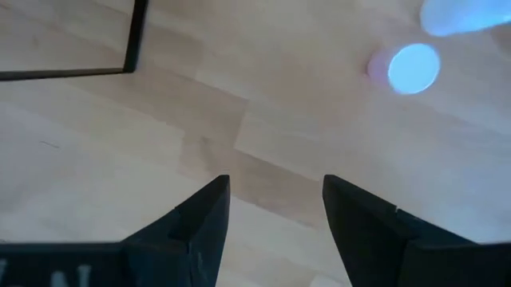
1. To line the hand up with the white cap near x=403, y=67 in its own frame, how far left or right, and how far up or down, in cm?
7.4cm to the right, 4.4cm up.
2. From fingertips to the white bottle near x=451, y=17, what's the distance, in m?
Roughly 0.152m.
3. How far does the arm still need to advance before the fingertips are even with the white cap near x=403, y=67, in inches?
Roughly 2.2in.
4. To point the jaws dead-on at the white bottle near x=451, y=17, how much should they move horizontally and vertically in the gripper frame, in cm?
11.0cm to the right, 7.2cm up.
